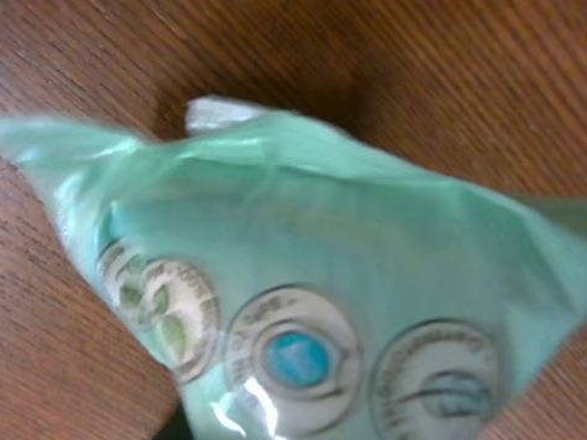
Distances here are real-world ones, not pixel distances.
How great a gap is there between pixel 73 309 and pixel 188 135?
5.1cm

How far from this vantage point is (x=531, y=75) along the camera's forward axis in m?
0.078

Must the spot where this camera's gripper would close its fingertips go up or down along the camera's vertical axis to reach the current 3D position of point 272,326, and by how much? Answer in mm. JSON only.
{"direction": "up", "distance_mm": 19}

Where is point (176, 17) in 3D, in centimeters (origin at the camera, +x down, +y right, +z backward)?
(-3.7, -2.2, -7.3)

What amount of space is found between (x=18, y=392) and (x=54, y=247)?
0.145 feet

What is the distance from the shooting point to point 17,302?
9.3 cm

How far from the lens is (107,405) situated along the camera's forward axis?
0.104 m

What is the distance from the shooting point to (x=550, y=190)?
0.086 m

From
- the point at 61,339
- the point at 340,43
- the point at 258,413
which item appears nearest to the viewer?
the point at 258,413

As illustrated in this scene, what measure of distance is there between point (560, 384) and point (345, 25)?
0.349 ft

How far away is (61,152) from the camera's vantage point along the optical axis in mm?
78

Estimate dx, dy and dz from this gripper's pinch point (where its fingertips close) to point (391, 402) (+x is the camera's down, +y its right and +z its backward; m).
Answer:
(-0.009, 0.013, 0.042)

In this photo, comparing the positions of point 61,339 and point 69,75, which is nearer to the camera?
point 69,75

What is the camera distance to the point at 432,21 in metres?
0.074

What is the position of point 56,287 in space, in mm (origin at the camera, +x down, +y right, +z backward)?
(16, -55, -92)

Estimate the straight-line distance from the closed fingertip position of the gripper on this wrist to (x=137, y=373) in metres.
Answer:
0.040

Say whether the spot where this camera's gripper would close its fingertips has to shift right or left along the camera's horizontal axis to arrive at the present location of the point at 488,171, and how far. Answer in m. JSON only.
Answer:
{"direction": "right", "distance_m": 0.042}

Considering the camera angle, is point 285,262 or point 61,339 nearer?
point 285,262

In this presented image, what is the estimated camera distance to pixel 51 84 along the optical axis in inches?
3.02

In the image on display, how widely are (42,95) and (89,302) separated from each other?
0.046 meters

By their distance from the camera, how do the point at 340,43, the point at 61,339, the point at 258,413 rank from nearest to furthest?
the point at 258,413 → the point at 340,43 → the point at 61,339

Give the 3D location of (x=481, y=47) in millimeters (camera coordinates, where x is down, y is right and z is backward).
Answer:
(-33, 36, -76)

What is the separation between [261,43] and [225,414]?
0.211ft

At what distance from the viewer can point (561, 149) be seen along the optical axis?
0.083m

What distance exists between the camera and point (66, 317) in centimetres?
9.4

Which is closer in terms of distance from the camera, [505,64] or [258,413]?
[258,413]

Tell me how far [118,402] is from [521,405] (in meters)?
0.108
